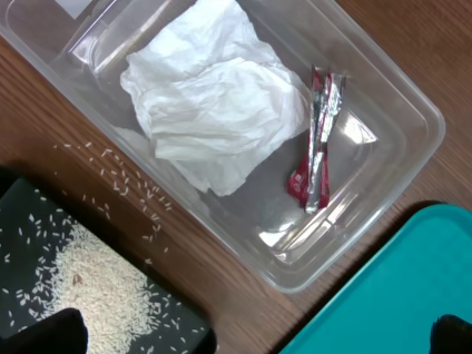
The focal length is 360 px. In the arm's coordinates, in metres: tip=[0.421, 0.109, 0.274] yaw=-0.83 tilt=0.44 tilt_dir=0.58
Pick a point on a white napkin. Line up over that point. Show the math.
White napkin: pixel (220, 99)
Spot straight below the gripper: (241, 228)
Gap right in the picture ≈ -0.020 m
Gap up in the picture ≈ 0.121 m
Picture right, in the arm's axes = (cos(yaw), sin(yaw)) = (cos(-0.83), sin(-0.83)) = (0.675, -0.738)
Picture up, in the arm's axes = (-sin(yaw), cos(yaw)) = (0.738, 0.675)
Move = gap right × picture right + gap up × picture up = -0.020 × (0.675, -0.738) + 0.121 × (0.738, 0.675) = (0.076, 0.096) m
New position = tip + move = (0.421, 0.109) + (0.076, 0.096) = (0.497, 0.205) m
Distance to move = √(0.076² + 0.096²) = 0.122 m
Lined up already (within 0.02 m)? 0.122 ≥ 0.02, so no
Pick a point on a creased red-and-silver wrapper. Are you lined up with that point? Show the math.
Creased red-and-silver wrapper: pixel (310, 177)
Spot straight below the gripper: (241, 228)
Gap right in the picture ≈ 0.061 m
Gap up in the picture ≈ 0.051 m
Picture right, in the arm's axes = (cos(yaw), sin(yaw)) = (cos(-0.83), sin(-0.83)) = (0.675, -0.738)
Picture up, in the arm's axes = (-sin(yaw), cos(yaw)) = (0.738, 0.675)
Move = gap right × picture right + gap up × picture up = 0.061 × (0.675, -0.738) + 0.051 × (0.738, 0.675) = (0.079, -0.011) m
New position = tip + move = (0.421, 0.109) + (0.079, -0.011) = (0.500, 0.098) m
Distance to move = √(0.079² + (-0.011)²) = 0.080 m
Lined up (within 0.02 m)? 0.080 ≥ 0.02, so no
